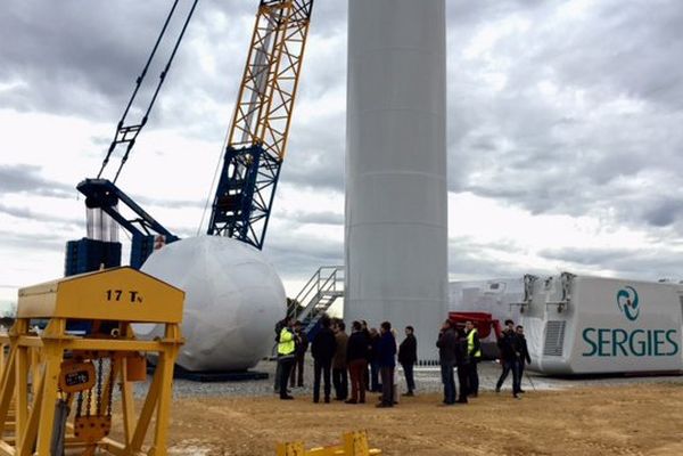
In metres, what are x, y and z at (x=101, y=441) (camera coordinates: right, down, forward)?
(-2.78, 2.48, 8.24)

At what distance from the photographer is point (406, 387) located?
15359mm

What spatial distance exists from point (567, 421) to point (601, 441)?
1.77 m

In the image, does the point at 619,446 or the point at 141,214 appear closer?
the point at 619,446

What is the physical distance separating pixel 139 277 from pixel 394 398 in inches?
283

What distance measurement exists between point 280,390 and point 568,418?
5.46m

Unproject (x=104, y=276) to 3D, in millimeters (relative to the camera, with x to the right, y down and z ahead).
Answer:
(-2286, 466, 6844)

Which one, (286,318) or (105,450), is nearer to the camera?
(105,450)

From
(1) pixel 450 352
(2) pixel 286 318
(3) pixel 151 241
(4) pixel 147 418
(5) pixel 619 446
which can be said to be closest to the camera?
(4) pixel 147 418

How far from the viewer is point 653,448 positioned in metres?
8.84

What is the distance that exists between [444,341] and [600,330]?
291 inches

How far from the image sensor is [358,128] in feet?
65.7

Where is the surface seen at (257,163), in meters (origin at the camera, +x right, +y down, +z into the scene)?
(-4.69, -3.61, 39.84)

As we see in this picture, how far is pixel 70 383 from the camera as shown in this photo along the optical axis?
24.4 ft

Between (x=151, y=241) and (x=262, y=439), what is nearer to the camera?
(x=262, y=439)

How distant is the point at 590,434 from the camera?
9.78 metres

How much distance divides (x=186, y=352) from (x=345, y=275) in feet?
19.3

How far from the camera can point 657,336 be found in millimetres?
20078

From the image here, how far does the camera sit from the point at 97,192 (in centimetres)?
3909

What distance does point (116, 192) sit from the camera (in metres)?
39.1

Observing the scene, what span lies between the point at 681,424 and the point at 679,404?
2.88 metres

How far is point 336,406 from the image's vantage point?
12.7 metres

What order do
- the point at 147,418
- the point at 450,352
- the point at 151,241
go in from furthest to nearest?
the point at 151,241 > the point at 450,352 > the point at 147,418
